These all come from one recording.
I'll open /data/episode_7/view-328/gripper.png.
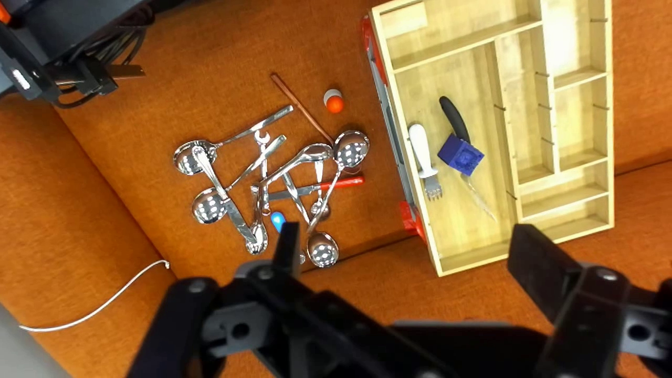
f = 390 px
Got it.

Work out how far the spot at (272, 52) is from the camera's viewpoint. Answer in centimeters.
In this image, the depth of the spot at (272, 52) is roughly 63.3cm.

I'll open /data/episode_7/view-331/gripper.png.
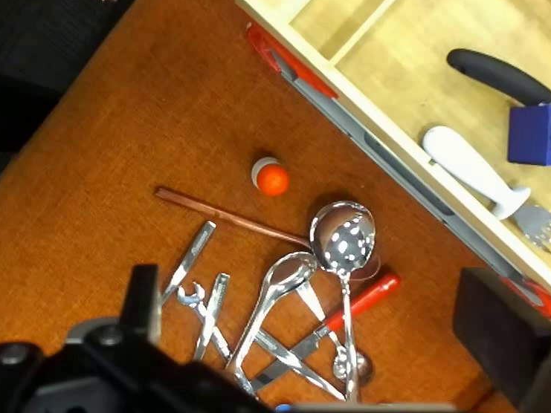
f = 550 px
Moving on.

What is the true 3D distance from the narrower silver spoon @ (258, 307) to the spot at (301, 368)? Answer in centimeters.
The estimated distance from the spot at (301, 368) to the narrower silver spoon @ (258, 307) is 8.1cm.

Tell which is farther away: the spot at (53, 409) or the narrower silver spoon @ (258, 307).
As for the spot at (53, 409) and the narrower silver spoon @ (258, 307), the farther away is the narrower silver spoon @ (258, 307).

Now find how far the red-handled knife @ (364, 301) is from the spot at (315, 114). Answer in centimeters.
The distance of the spot at (315, 114) from the red-handled knife @ (364, 301) is about 18.6cm.

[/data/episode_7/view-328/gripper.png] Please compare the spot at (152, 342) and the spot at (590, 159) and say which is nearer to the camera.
Depth-wise, of the spot at (152, 342) and the spot at (590, 159), the nearer is the spot at (152, 342).

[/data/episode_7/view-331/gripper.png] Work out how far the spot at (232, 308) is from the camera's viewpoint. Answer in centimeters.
The spot at (232, 308) lies at roughly 54.2cm from the camera.

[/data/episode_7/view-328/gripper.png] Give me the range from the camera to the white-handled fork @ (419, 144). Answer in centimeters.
Along the camera's viewing axis, the white-handled fork @ (419, 144) is 55.1cm out.

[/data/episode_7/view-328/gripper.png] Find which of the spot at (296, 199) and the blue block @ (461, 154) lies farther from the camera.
When the spot at (296, 199) and the blue block @ (461, 154) are compared by camera distance, the farther is the spot at (296, 199).

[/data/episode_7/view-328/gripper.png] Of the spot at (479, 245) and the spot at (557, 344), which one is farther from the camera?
Given the spot at (557, 344) and the spot at (479, 245), the farther one from the lens is the spot at (479, 245).

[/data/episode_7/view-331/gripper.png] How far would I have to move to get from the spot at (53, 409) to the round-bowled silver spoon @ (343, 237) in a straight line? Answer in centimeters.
The real-world distance between the spot at (53, 409) and the round-bowled silver spoon @ (343, 237) is approximately 40.4cm.

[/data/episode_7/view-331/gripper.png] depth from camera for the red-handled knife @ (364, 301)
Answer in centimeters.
From where the picture was taken, the red-handled knife @ (364, 301) is about 54.0cm away.

